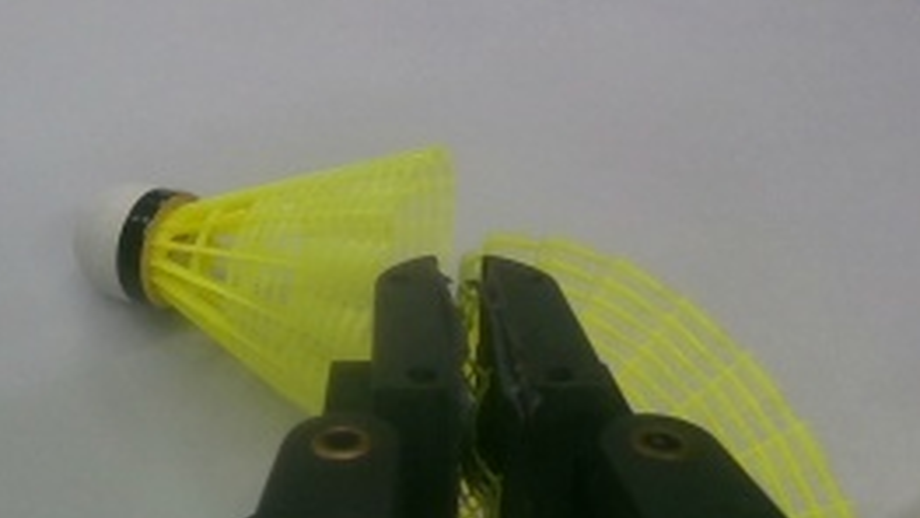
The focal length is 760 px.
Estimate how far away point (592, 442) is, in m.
0.078
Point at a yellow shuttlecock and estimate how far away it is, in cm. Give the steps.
Pixel: (264, 257)
Edges: (262, 187), (288, 395)
Size in pixels = √((288 - 262)² + (395 - 187)²) = 210 px
Real size ≈ 4.3 cm
Depth = focal length · real size / size in pixels = 760 · 4.3 / 210 = 15.6 cm
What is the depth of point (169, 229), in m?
0.162
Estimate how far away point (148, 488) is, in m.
0.154
